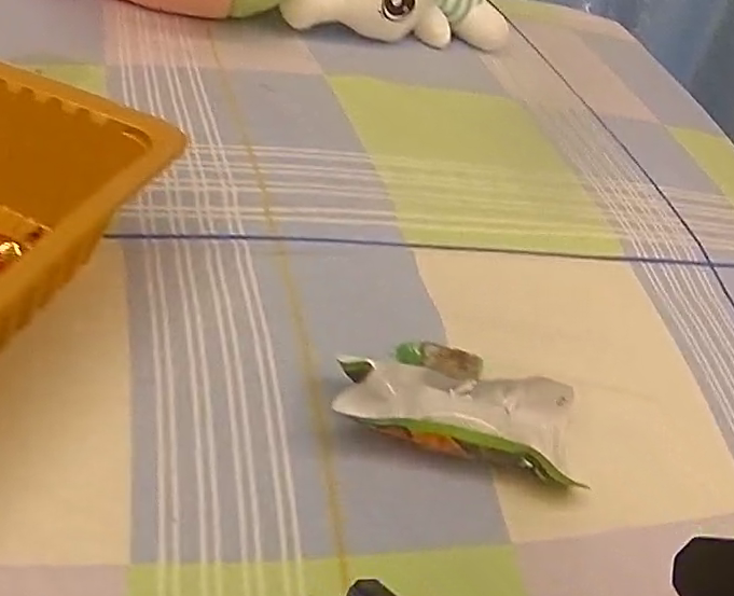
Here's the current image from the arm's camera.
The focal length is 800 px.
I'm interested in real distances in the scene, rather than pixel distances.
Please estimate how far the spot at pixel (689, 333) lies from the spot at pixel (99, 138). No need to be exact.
About 13 inches, straight-line.

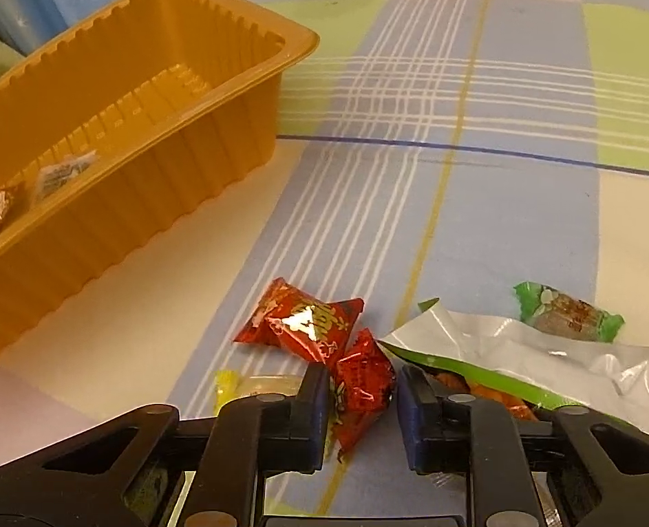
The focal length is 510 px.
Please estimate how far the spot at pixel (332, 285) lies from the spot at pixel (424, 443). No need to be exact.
About 5 inches, straight-line.

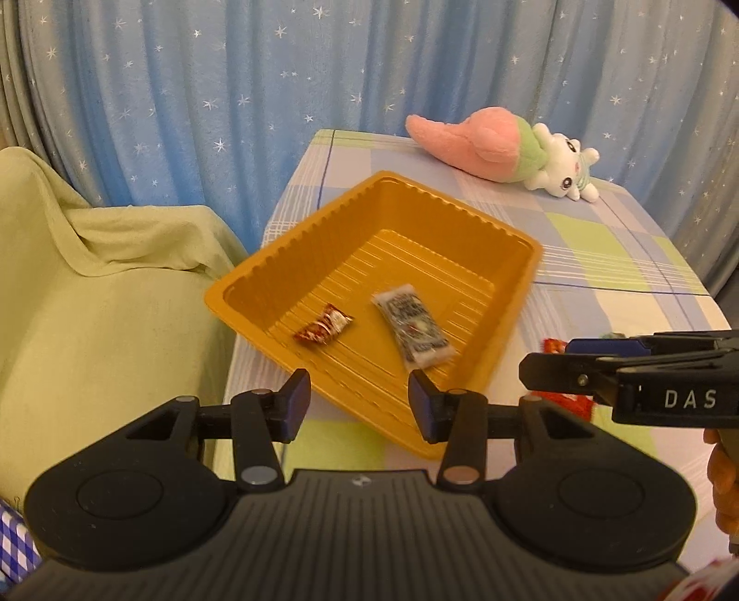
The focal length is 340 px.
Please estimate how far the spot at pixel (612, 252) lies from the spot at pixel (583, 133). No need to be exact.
About 17 inches, straight-line.

